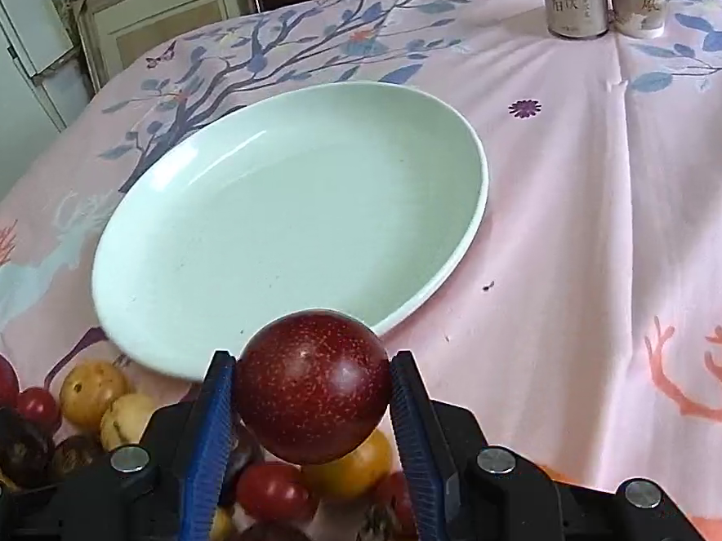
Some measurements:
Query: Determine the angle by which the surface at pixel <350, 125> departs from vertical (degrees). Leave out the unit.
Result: 60
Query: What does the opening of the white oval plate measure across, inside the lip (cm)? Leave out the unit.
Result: 24.3
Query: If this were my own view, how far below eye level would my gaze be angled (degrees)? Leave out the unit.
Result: 46
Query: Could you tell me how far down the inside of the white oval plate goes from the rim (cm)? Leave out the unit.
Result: 2.9
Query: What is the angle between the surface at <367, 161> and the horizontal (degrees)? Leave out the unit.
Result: 8
